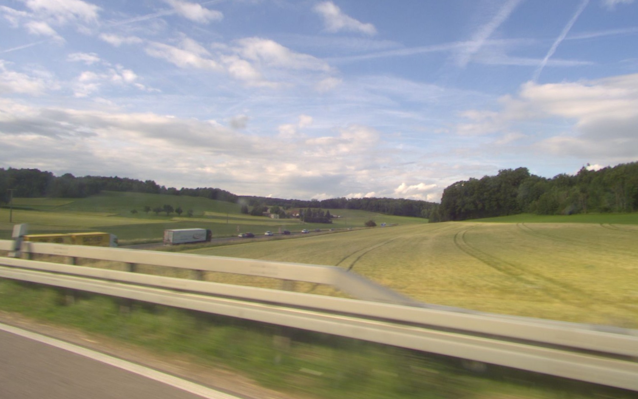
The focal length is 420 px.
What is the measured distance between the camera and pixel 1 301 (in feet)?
21.1

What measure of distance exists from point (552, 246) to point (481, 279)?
3211 centimetres

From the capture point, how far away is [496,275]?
31476mm

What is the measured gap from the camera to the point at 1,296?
6819mm

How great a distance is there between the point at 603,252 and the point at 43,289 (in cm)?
5346

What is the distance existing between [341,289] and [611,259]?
27.5 m

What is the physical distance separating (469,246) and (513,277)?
35.1 meters

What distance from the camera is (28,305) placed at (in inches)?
251

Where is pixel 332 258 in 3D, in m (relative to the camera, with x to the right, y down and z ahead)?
(1.80, 7.00, 51.38)

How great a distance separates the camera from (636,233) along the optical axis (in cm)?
6988

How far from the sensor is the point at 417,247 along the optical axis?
214 feet

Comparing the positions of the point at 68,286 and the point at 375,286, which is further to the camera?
the point at 375,286

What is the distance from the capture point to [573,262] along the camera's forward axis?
1466 inches

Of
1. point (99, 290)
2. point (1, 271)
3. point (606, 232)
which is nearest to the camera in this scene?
point (99, 290)

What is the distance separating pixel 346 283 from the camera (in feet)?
105

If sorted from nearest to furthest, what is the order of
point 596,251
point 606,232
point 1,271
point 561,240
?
1. point 1,271
2. point 596,251
3. point 561,240
4. point 606,232

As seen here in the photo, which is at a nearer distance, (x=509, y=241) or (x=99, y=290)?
(x=99, y=290)

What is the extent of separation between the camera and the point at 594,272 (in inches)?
1217

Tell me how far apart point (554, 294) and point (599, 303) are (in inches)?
135

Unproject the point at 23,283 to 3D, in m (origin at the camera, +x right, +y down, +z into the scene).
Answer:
(-4.90, 1.36, 7.19)

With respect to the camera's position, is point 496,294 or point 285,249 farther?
point 285,249

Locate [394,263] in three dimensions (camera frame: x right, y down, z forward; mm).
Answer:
(7987, 6477, 43172)

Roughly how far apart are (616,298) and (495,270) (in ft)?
42.7
